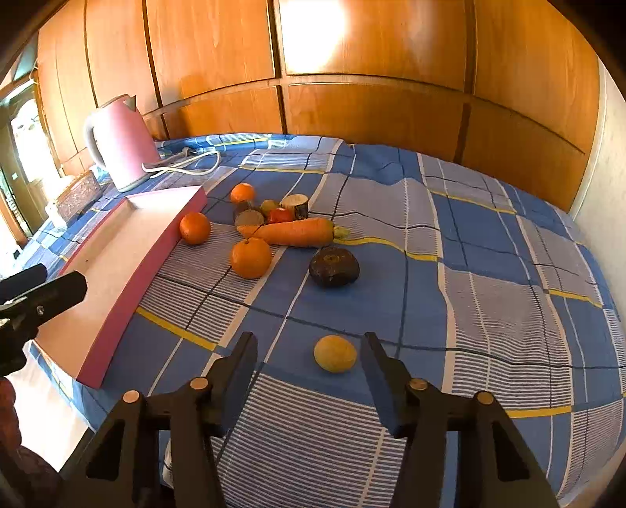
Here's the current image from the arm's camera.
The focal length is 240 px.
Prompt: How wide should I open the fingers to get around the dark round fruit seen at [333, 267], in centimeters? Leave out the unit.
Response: 4.4

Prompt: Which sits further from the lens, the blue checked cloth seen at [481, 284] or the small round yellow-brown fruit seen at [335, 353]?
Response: blue checked cloth

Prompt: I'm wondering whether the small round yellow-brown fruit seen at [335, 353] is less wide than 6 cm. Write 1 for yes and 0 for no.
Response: 1

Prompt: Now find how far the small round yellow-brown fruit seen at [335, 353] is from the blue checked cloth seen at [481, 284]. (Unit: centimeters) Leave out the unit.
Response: 17.5

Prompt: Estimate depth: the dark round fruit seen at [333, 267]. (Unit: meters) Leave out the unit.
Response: 0.207

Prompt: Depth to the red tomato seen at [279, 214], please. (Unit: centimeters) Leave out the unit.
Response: 26.9

